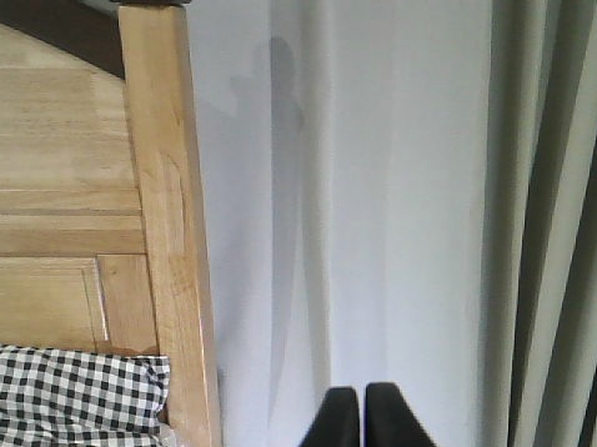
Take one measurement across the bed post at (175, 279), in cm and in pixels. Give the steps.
True span ≈ 7.3 cm
Endpoints: (152, 282), (208, 276)
Apparent span = √((208 - 152)² + (282 - 276)²) = 56 px
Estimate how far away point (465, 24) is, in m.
0.81
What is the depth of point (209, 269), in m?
0.85
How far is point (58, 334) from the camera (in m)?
0.83
